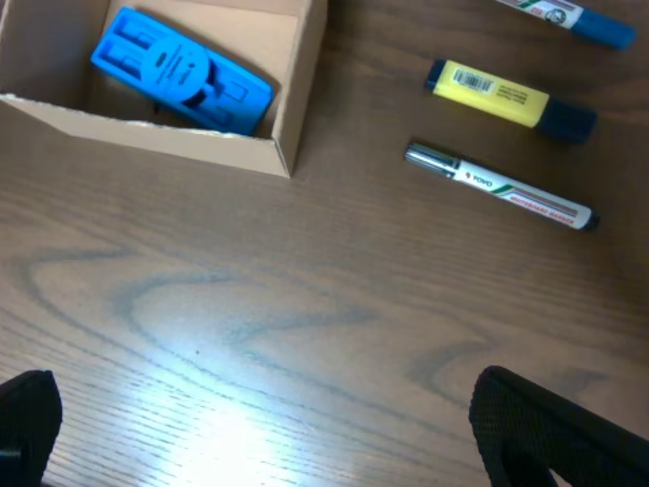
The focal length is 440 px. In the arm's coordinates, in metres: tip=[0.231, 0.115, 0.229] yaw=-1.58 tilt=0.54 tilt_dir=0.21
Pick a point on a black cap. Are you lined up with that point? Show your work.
Black cap: pixel (567, 122)
Spot straight below the gripper: (304, 320)
Error right in the picture ≈ 0.183 m
Error up in the picture ≈ 0.139 m
Picture right, in the arm's axes = (cos(yaw), sin(yaw)) = (cos(-1.58), sin(-1.58)) = (-0.009, -1.000)
Picture up, in the arm's axes = (-sin(yaw), cos(yaw)) = (1.000, -0.009)
Move = error right · picture right + error up · picture up = 0.183 · (-0.009, -1.000) + 0.139 · (1.000, -0.009) = (0.137, -0.184) m
New position = tip + move = (0.231, 0.115) + (0.137, -0.184) = (0.368, -0.069) m
Length of the move = √(0.137² + (-0.184)²) = 0.229 m
Lined up (within 0.02 m)? 0.229 ≥ 0.02, so no
